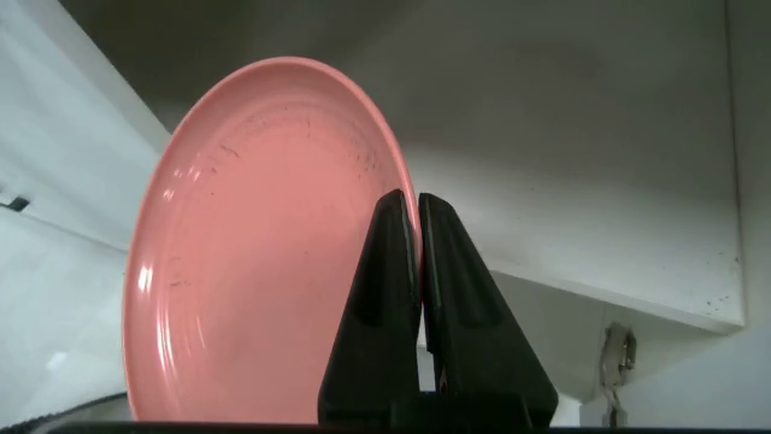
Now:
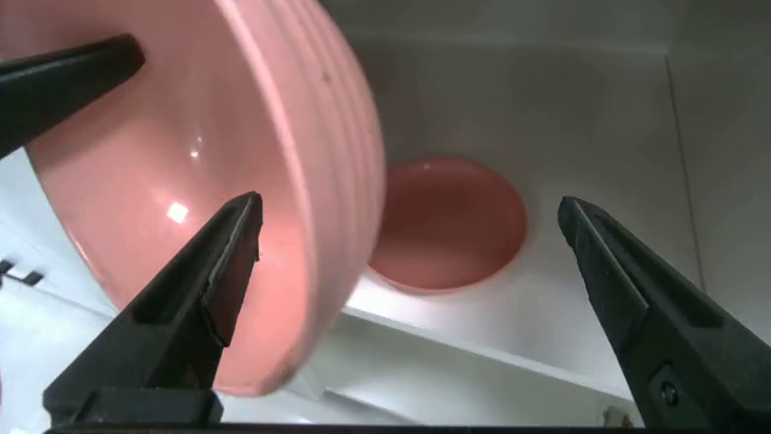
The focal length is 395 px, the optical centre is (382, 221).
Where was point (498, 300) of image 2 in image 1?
[483, 201]
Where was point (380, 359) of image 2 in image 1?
hidden
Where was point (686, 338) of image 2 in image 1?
on the gripper
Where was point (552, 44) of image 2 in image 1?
out of view
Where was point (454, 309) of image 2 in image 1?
hidden
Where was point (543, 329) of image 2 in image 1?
[535, 232]
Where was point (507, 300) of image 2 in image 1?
[495, 201]
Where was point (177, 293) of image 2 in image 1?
on the gripper
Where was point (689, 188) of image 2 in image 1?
[729, 68]
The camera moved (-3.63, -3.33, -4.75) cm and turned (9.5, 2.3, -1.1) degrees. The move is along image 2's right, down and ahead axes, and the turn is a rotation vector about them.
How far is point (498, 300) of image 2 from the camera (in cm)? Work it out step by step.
Match in image 1: (483, 201)
Lens distortion: small
With the camera's turn undone = (483, 201) rotated by (-9.5, -2.3, 1.1) degrees = (467, 268)
Shift in y = 268 - 300 = -32 px
Pixels from centre = 268 - 221 = 47 px
Depth = (focal length · move down - pixels from centre · move ahead) / shift = (395 · (-3.33) - 47 · (-4.75)) / (-32) = (-1315.35 - (-223.25)) / (-32) = -1092.1 / (-32) = 34.1 cm
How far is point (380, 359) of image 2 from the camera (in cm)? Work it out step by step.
Match in image 1: hidden, so can't triangulate
Depth ≈ 60.3 cm
